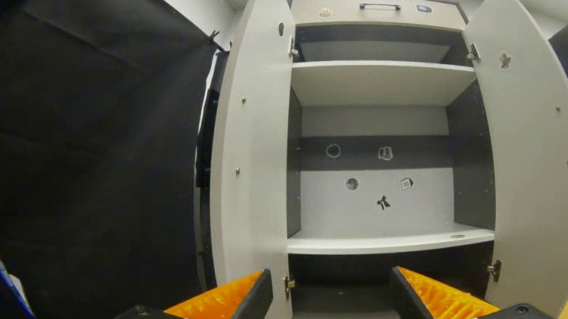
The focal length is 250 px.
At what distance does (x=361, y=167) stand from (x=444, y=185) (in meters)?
0.285

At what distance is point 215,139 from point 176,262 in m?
0.881

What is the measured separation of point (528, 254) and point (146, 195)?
1.130 metres

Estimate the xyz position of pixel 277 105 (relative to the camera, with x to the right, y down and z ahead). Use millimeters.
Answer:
(-15, -120, 474)

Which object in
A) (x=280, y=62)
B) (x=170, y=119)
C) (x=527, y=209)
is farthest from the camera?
(x=170, y=119)

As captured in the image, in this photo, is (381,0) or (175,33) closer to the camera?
(381,0)

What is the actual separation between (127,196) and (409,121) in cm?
103.2

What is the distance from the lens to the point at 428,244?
39.7 centimetres

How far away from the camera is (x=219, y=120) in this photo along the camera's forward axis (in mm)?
274

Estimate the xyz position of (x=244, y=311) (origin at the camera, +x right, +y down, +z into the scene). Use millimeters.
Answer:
(-24, 83, 97)

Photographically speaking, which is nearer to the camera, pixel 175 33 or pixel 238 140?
pixel 238 140

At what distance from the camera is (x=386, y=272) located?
0.619 m

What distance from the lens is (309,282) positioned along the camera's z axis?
0.667m

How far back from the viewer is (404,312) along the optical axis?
0.097m

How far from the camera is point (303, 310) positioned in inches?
19.52

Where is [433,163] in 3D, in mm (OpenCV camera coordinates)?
(472, 14, 671)

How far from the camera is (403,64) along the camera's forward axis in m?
0.498

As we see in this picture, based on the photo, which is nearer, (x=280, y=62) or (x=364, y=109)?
(x=280, y=62)

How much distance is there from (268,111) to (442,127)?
1.972 ft

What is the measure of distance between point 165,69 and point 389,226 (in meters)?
1.211

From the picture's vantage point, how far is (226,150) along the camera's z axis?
27.4 centimetres

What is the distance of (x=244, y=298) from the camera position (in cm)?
11.2

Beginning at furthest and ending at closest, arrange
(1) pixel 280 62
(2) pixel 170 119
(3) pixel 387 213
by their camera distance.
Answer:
(2) pixel 170 119 > (3) pixel 387 213 > (1) pixel 280 62
